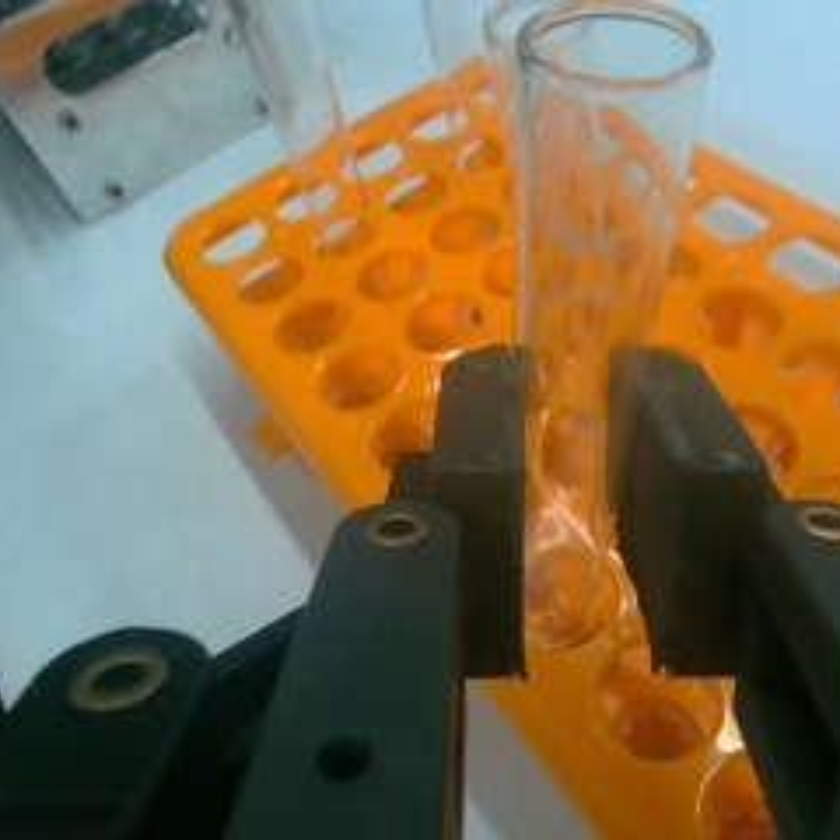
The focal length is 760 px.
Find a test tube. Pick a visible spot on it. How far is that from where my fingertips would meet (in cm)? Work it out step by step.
Where the fingertips would meet: pixel (570, 464), depth ~ 11.2 cm
Test tube: pixel (302, 120), depth ~ 15.9 cm
Forward = object depth - fingertip depth = 15.9 - 11.2 = 4.7 cm
Right of the fingertips ~ -5.2 cm
Down from the fingertips ~ -6.9 cm
Distance = sqrt(forward**2 + right**2 + down**2) = sqrt(4.7**2 + (-5.2)**2 + (-6.9)**2) = 9.8 cm
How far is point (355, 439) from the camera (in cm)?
15.4
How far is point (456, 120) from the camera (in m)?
0.212
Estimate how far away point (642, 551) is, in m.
0.086
